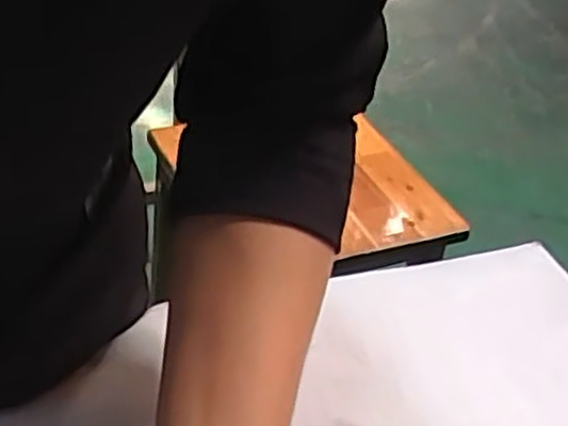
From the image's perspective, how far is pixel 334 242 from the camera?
361 mm

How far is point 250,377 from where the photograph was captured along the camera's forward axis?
30.8 cm

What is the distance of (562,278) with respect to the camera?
56.4cm

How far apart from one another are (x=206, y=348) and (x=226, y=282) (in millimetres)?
30

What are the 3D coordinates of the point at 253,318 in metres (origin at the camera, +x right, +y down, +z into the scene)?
(-0.013, 0.043, 0.320)

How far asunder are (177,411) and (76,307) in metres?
0.132

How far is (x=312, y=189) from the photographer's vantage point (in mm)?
364

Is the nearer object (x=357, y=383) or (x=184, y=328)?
(x=184, y=328)

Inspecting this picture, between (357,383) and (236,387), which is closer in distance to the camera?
(236,387)

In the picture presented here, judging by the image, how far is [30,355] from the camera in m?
0.397

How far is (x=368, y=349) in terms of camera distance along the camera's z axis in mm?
481

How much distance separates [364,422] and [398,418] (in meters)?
0.021

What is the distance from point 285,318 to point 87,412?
0.155 metres

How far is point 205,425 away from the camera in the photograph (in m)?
0.297

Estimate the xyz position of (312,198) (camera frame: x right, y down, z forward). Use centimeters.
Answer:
(1.3, -0.6, 36.2)

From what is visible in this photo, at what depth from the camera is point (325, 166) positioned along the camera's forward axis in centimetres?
36.8

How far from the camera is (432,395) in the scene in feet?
1.499

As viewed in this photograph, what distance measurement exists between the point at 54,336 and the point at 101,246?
5.3 centimetres

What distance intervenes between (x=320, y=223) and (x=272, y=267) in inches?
1.63

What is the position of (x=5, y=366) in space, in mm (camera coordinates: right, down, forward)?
(-138, 77, 387)
